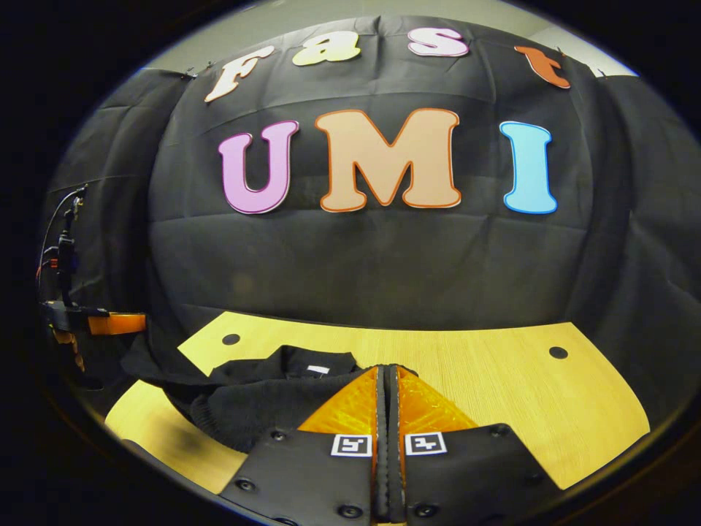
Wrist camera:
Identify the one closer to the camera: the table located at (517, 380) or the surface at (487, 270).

the table located at (517, 380)

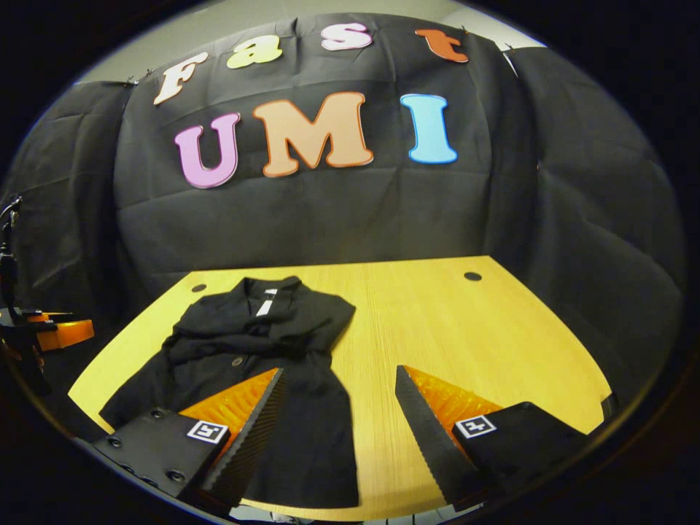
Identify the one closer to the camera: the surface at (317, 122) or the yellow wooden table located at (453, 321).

the yellow wooden table located at (453, 321)

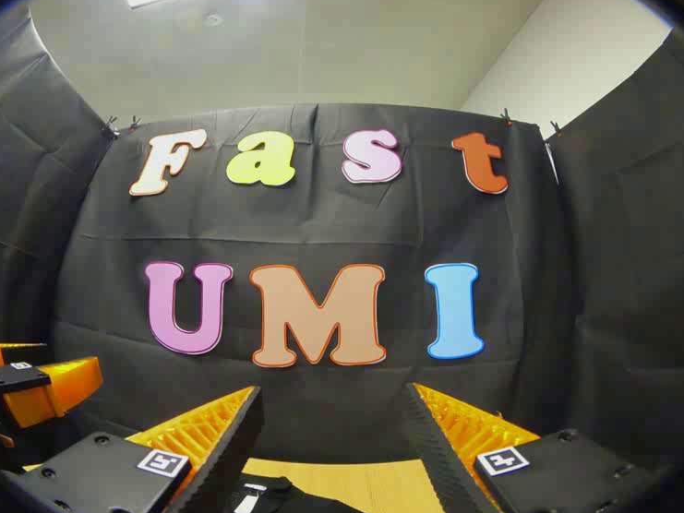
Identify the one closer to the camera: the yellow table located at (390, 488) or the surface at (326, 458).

the yellow table located at (390, 488)

